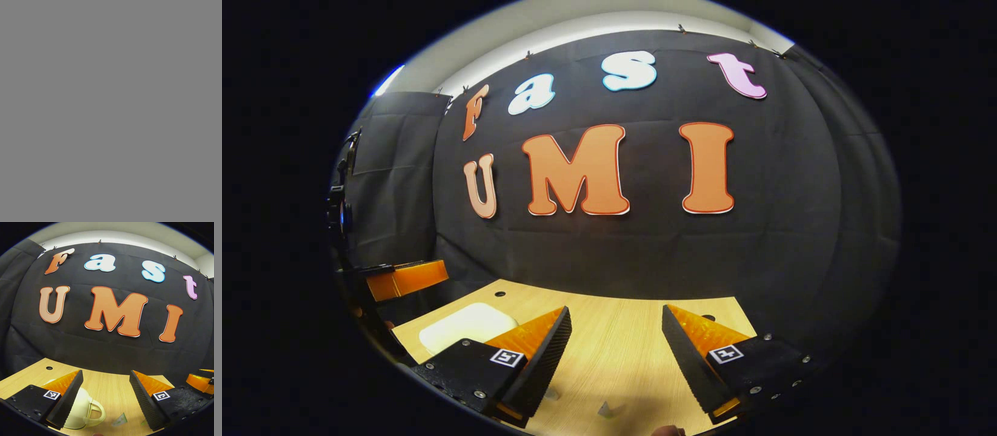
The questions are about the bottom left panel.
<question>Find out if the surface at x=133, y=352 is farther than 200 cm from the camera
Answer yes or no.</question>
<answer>no</answer>
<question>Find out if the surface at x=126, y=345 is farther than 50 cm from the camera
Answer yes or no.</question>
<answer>yes</answer>
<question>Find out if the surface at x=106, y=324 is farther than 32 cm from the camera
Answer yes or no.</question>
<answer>yes</answer>
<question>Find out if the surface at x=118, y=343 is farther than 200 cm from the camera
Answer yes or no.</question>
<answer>no</answer>
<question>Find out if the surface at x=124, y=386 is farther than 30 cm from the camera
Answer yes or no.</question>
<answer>yes</answer>
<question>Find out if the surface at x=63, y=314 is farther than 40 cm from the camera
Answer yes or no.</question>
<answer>yes</answer>
